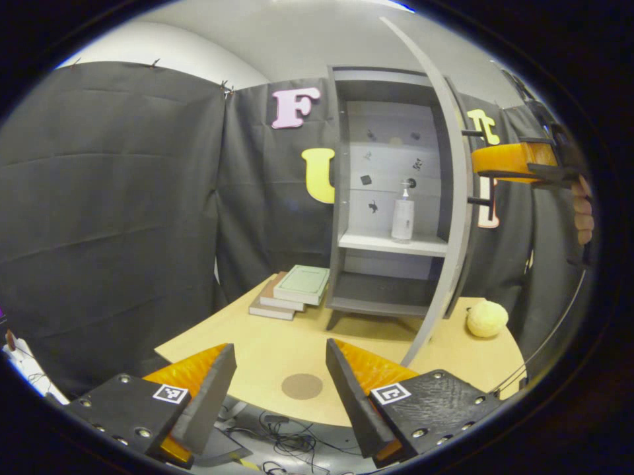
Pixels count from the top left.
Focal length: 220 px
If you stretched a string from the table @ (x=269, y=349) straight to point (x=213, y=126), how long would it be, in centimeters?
About 130.3 cm apart.
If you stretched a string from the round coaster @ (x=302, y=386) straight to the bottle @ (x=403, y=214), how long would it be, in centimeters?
About 59.9 cm apart.
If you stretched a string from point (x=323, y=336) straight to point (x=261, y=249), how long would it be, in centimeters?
About 65.5 cm apart.
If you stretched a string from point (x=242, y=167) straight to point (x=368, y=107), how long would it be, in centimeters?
About 74.4 cm apart.
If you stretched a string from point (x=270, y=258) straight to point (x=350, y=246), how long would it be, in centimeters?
About 64.4 cm apart.
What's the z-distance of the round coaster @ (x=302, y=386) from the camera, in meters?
It's 0.414 m away.
